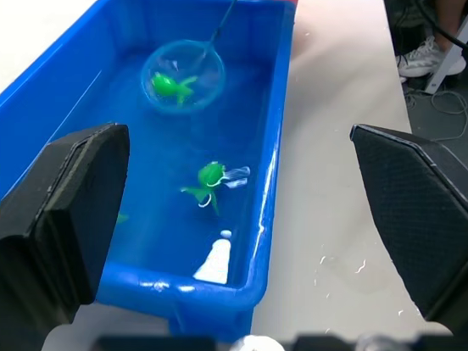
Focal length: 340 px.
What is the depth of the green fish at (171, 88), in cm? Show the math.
Real span ≈ 3.5 cm
Edges: (154, 87), (192, 91)
Span in pixels = √((192 − 154)² + (91 − 87)²) = 38 px
Depth = focal length × real span / span in pixels = 340 × 3.5 / 38 = 31.3 cm
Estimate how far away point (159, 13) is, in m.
0.33
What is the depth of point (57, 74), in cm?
27.0
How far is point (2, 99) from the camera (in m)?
0.23
